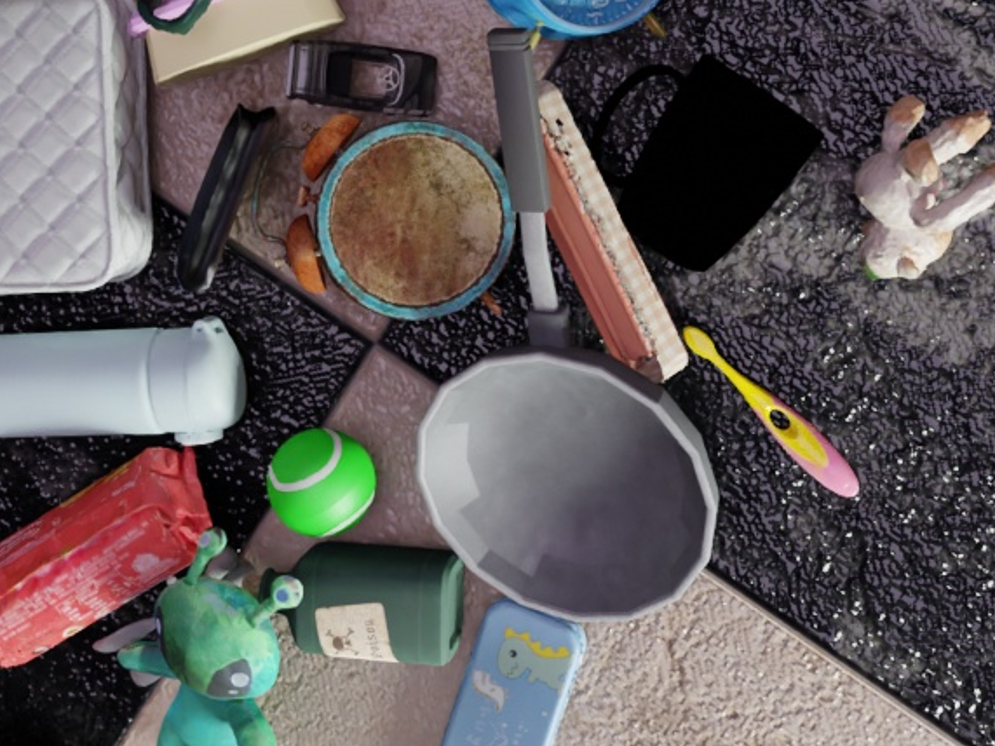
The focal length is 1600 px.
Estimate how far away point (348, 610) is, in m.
0.931
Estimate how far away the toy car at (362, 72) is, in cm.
95.6
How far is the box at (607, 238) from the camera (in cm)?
91.4
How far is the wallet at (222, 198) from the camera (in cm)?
96.2
